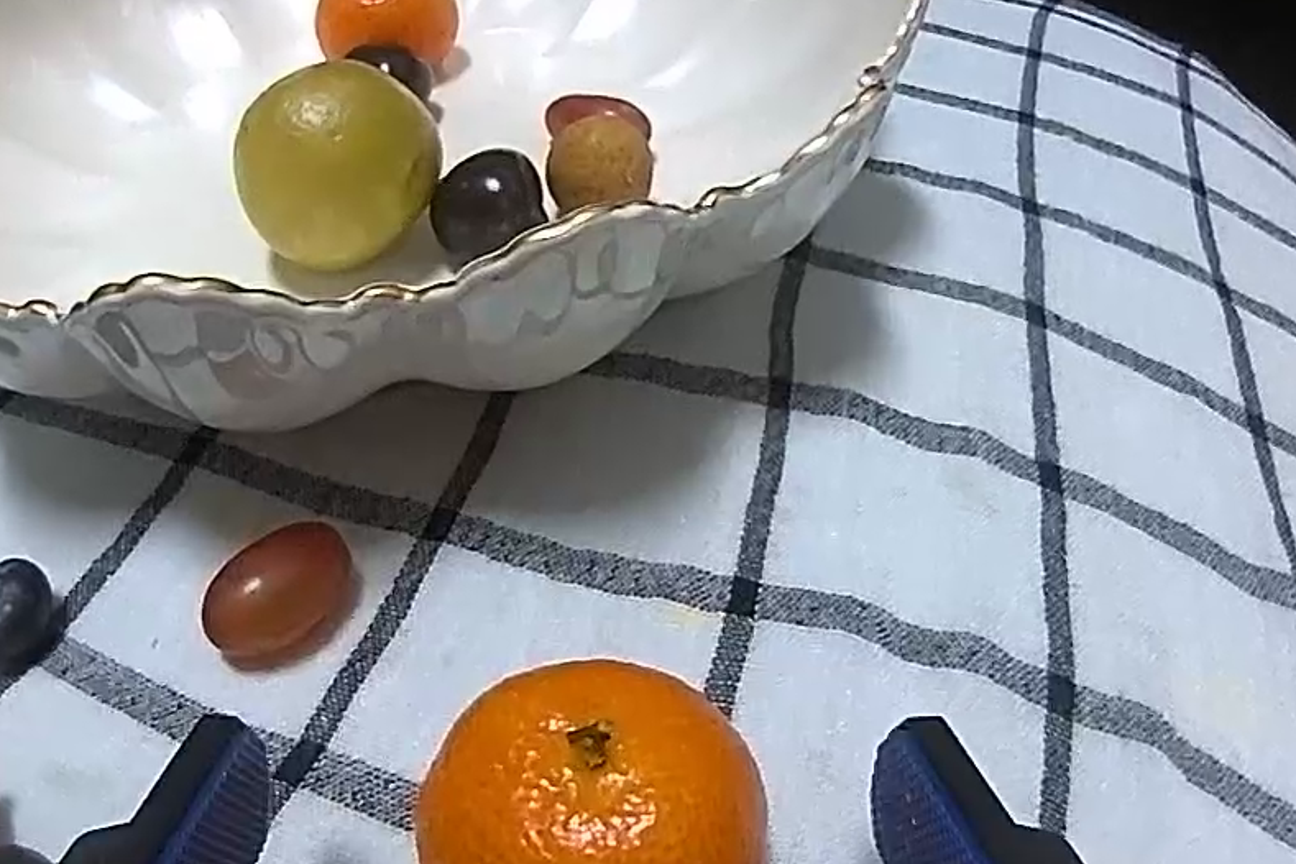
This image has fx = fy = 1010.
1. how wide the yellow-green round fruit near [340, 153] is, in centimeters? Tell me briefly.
For the yellow-green round fruit near [340, 153], the width is 4.6 cm.
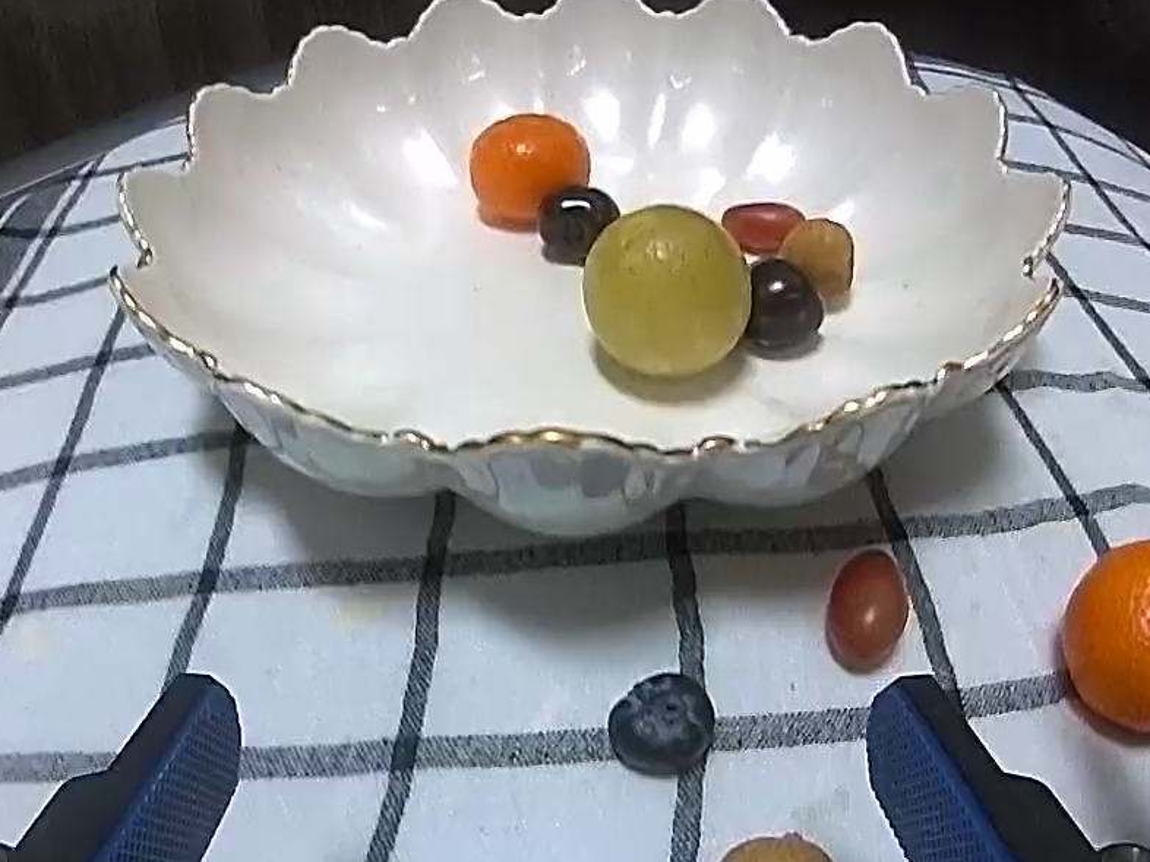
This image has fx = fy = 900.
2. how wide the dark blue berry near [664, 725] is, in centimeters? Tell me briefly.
For the dark blue berry near [664, 725], the width is 2.2 cm.
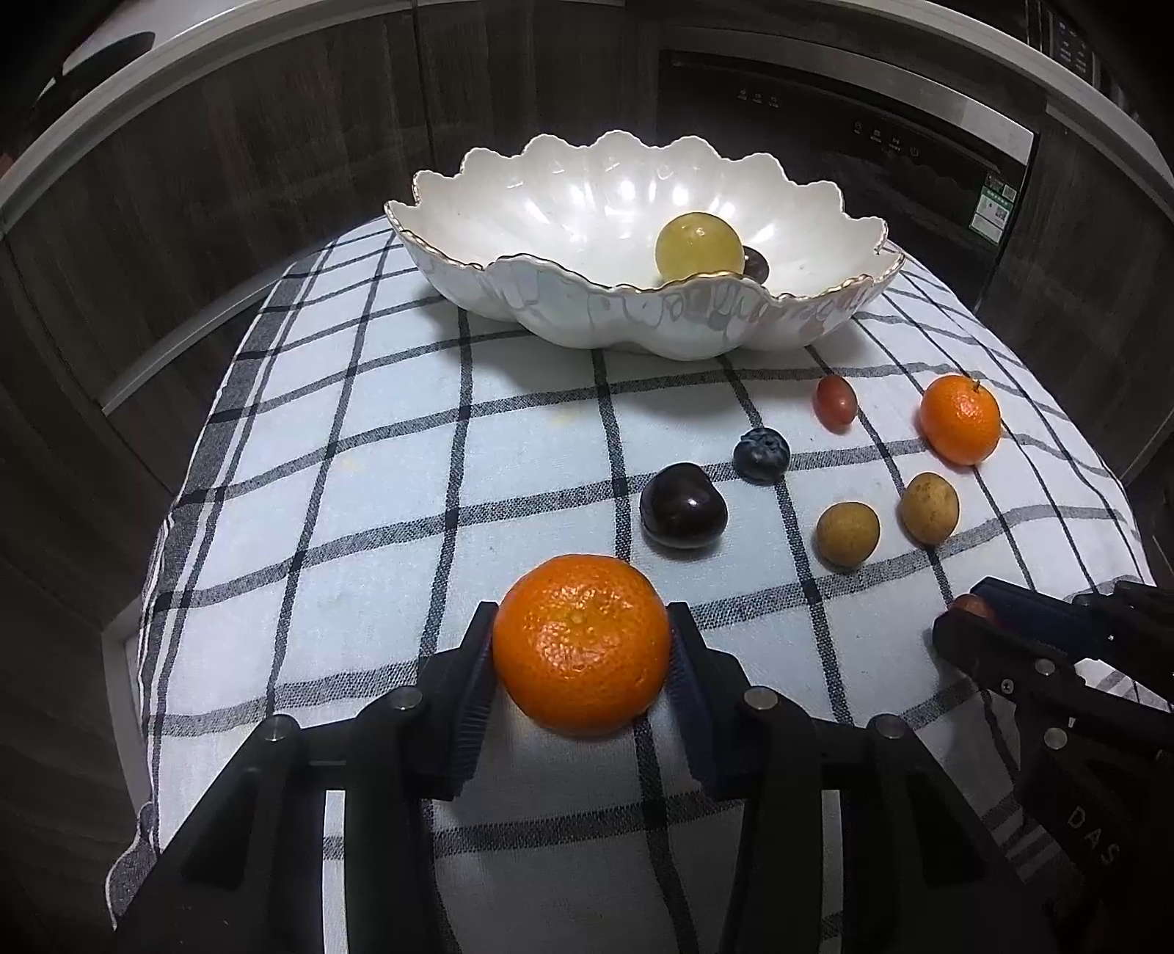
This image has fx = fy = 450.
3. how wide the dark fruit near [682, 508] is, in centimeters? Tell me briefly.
For the dark fruit near [682, 508], the width is 2.5 cm.
